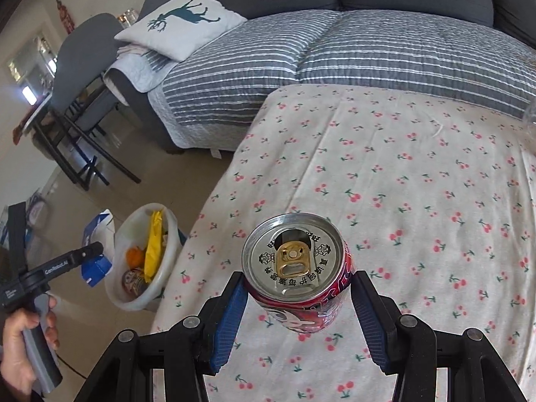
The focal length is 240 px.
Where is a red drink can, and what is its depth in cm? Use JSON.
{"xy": [297, 264], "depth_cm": 10.2}
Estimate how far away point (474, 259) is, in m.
0.19
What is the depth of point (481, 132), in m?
0.26
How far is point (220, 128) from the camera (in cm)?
62.8
